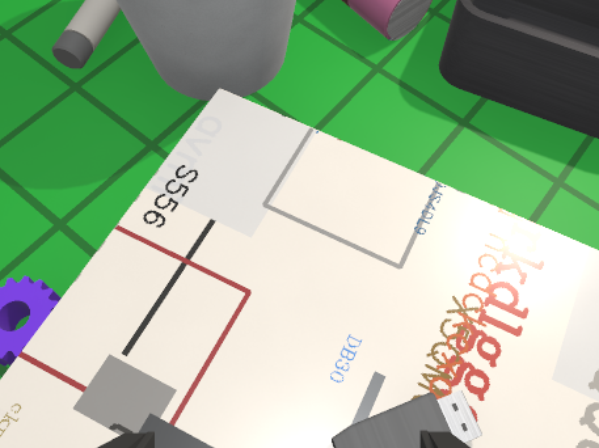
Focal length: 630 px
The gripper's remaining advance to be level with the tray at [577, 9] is 17 cm.
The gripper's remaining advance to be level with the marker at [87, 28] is 14 cm.
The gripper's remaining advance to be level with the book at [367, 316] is 7 cm.
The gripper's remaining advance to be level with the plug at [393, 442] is 4 cm.
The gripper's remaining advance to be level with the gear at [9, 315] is 8 cm.
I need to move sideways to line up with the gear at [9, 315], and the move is 10 cm to the left.
